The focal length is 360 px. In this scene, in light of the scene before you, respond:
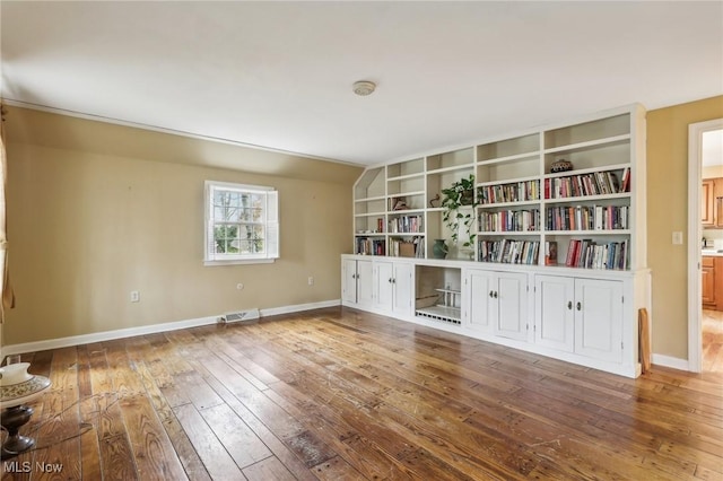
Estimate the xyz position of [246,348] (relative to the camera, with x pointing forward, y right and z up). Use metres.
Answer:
(3.70, -1.19, -1.12)

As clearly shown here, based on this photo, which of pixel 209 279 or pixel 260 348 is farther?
pixel 209 279

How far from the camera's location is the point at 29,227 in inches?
142

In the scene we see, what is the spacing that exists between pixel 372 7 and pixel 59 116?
3.27m

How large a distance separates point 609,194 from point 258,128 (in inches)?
137

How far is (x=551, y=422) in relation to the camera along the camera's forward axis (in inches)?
87.3

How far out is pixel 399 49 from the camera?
2203mm

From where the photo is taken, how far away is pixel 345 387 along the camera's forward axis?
2.74m

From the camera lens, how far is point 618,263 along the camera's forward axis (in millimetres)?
3227

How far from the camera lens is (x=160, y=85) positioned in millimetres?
2729

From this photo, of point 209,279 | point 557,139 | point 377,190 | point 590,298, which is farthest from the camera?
point 377,190

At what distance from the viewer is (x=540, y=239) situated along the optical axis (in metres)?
3.74

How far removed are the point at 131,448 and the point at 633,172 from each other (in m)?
4.18

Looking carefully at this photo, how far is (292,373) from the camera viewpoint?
119 inches

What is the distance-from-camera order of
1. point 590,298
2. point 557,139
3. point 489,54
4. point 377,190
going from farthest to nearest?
point 377,190
point 557,139
point 590,298
point 489,54

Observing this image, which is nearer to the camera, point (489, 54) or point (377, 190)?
point (489, 54)

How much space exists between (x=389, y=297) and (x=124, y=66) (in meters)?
3.95

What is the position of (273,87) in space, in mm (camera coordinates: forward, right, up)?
(2771, -680, 1189)

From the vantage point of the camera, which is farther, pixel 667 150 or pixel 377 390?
pixel 667 150

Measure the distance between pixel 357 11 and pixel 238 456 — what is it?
2.40 meters

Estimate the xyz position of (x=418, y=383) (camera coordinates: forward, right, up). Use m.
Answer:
(2.80, 0.45, -1.12)

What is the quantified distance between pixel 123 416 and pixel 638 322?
13.1ft

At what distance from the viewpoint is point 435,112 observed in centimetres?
336
